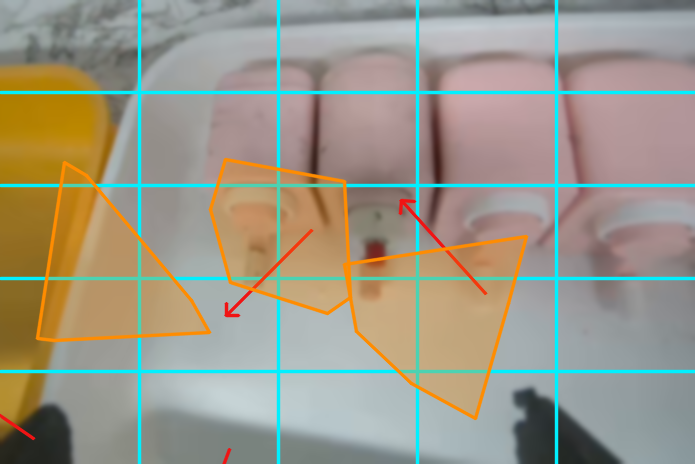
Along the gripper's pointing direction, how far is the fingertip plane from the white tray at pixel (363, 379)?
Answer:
Roughly 11.2 centimetres
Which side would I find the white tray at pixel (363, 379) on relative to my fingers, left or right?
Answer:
Right
